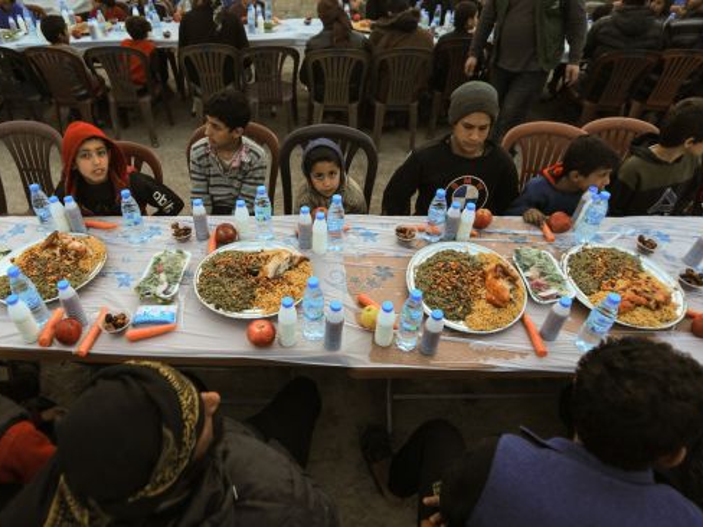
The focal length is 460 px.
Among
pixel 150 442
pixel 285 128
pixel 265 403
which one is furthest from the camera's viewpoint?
pixel 285 128

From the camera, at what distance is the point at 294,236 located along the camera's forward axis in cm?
262

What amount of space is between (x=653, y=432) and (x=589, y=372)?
0.20m

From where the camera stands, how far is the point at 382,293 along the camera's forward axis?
2.24 meters

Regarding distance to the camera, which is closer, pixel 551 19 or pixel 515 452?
pixel 515 452

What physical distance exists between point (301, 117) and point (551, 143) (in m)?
3.80

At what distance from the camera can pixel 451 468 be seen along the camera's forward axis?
4.92 feet

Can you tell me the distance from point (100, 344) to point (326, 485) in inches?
58.0

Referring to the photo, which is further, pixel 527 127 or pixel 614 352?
pixel 527 127

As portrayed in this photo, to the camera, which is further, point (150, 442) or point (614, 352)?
point (614, 352)

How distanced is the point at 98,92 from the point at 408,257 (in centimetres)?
493

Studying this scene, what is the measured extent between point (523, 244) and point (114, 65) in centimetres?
480

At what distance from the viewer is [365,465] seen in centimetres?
268

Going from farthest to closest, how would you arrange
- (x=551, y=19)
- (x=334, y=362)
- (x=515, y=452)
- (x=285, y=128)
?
(x=285, y=128) → (x=551, y=19) → (x=334, y=362) → (x=515, y=452)

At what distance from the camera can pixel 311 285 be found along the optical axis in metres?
1.90

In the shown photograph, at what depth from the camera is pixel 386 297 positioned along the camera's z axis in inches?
87.2

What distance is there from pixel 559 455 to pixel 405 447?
3.49ft

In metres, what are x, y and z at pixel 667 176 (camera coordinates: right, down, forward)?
(2.05, -0.57, 3.05)

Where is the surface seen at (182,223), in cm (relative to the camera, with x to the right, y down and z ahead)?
(-99, -23, 264)

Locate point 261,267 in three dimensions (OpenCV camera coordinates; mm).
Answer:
(-457, 19, 2284)

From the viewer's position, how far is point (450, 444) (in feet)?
6.92

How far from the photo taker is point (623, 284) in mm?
2254

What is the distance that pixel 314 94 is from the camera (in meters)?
5.28
